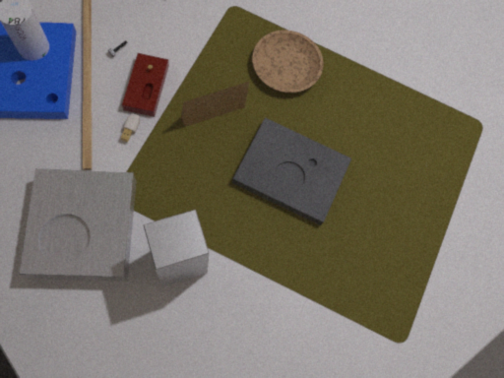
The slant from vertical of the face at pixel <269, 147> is 90°.
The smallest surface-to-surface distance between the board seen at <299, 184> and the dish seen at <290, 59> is 4 cm.
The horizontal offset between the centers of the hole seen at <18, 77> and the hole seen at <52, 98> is 4 cm.
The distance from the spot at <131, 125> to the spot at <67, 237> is 14 cm.
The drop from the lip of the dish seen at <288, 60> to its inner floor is 1 cm.
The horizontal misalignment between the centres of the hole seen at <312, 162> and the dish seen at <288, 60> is 13 cm.
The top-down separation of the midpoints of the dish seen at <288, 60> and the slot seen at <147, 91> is 16 cm.
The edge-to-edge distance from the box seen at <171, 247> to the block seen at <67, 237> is 2 cm.
